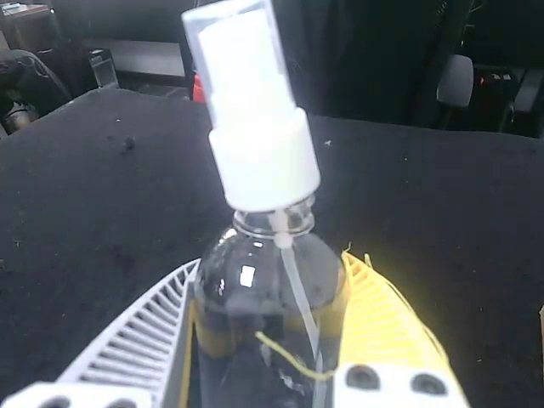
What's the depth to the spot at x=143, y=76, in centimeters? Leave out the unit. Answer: 245.3
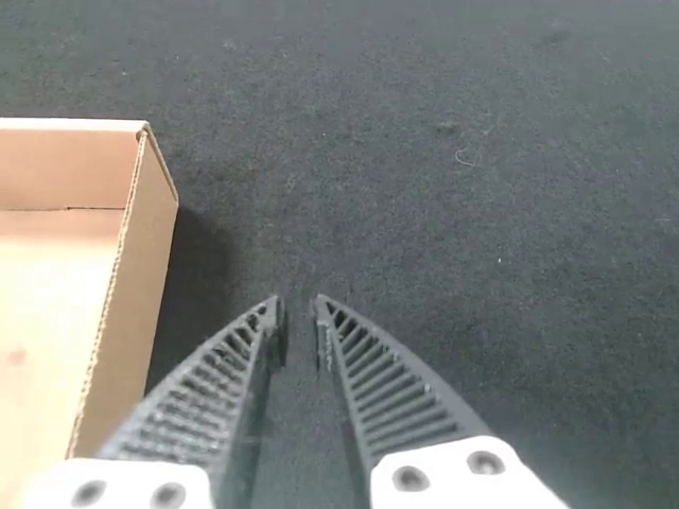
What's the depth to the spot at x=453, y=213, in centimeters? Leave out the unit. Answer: 22.0
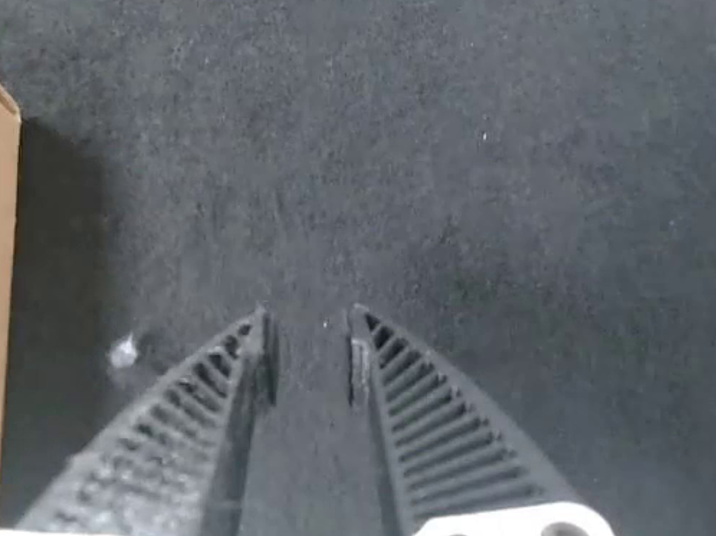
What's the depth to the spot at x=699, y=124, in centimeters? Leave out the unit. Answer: 20.3
